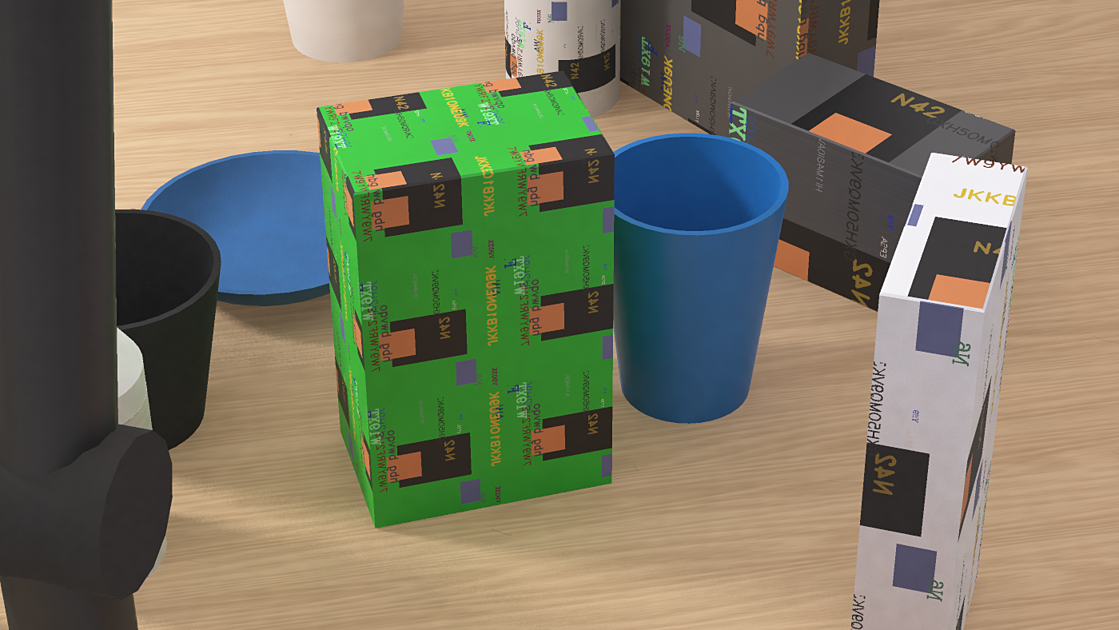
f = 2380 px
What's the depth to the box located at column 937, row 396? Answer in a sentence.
The box located at column 937, row 396 sits 30.5 inches from the camera.

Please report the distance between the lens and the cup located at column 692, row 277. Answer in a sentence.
The depth at the cup located at column 692, row 277 is 37.8 inches.

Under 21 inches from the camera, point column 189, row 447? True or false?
False

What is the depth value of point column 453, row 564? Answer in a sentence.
The camera sees point column 453, row 564 at a depth of 37.0 inches.

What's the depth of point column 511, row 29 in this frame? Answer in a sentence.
Measured from the camera, point column 511, row 29 is 47.7 inches away.

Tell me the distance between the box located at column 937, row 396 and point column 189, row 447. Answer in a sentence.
Measured point to point, the box located at column 937, row 396 and point column 189, row 447 are 14.2 inches apart.

